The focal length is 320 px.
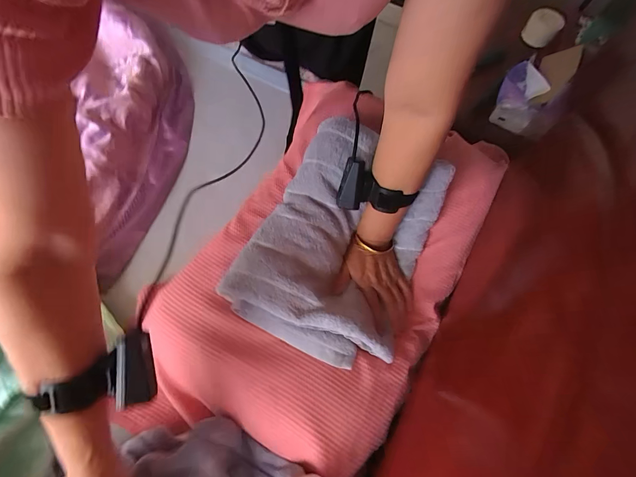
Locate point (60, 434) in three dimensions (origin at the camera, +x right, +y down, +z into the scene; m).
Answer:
(-0.235, 0.179, 0.289)

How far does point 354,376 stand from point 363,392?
2.2 centimetres

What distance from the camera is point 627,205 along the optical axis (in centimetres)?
28.2

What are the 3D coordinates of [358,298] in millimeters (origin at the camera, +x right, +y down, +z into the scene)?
(59, 88, 472)

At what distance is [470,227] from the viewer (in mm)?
513

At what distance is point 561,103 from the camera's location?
1.875 feet

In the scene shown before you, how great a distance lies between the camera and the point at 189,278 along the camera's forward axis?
18.44 inches

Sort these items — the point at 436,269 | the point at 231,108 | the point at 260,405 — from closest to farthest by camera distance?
the point at 260,405 < the point at 436,269 < the point at 231,108

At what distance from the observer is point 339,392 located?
40.8 centimetres

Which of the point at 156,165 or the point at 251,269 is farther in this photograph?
the point at 156,165

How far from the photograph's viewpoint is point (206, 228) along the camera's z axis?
2.051 feet

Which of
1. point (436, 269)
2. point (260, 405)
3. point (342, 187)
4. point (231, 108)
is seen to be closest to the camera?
point (260, 405)

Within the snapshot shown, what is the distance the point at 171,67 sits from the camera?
2.305 feet

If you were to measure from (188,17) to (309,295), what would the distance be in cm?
31.4

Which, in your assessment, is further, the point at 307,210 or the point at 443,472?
the point at 307,210

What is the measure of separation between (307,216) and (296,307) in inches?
5.24

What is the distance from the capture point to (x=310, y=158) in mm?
492

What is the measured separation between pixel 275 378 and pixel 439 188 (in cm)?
34.8

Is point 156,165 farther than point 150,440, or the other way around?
point 156,165

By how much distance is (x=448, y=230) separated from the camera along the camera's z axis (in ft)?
1.664

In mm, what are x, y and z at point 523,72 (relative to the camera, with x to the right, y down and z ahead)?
(439, -355, 701)

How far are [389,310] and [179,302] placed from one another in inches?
11.87

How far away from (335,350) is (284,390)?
0.083 metres
